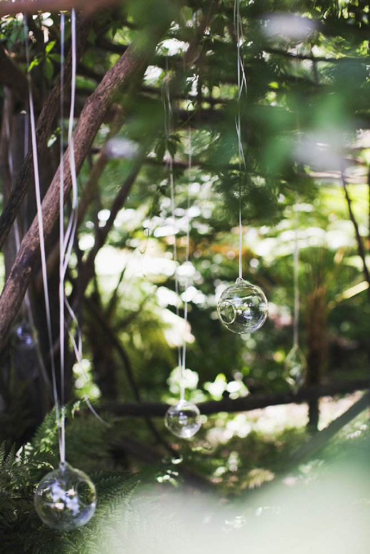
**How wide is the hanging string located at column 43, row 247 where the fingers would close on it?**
Something like 0.2 in.

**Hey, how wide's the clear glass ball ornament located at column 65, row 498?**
3.7 in or so.

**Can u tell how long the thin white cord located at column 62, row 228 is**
25.1 in, roughly.

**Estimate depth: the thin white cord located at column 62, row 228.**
About 39.3 in.

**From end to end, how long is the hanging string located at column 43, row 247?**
Maybe 27.0 in.

